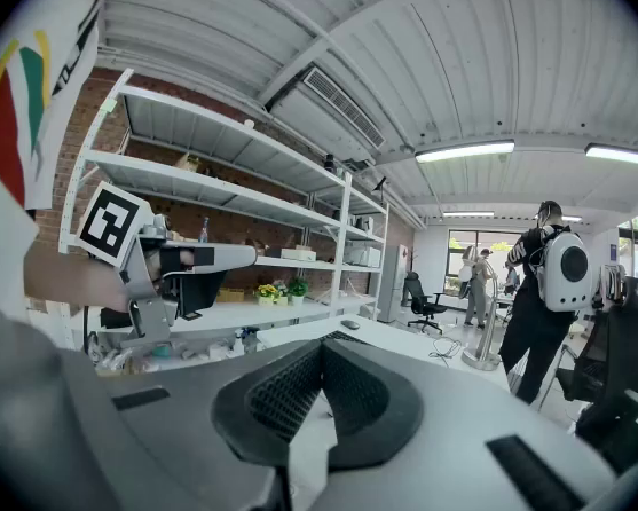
**Question:** Let me know the depth of the point at 324,135.
**Answer:** About 1.85 m.

**Question:** The point at 211,228 or the point at 313,284, which one's closer?
**Answer:** The point at 211,228.

**Question:** What depth would a depth sensor at the camera report for the point at 349,261?
**Answer:** That's 2.26 m.

**Question:** Which is nearest the camera out of the point at 398,198 and the point at 176,183?
**Answer:** That's the point at 176,183.

**Question:** Could you check if the point at 455,154 is closer to the camera than 0.6 m? True or false?
**Answer:** false

**Question:** If you measured straight from the point at 398,198 to the point at 176,183 with a ruler, what would you get?
**Answer:** Best guess: 3.57 m.

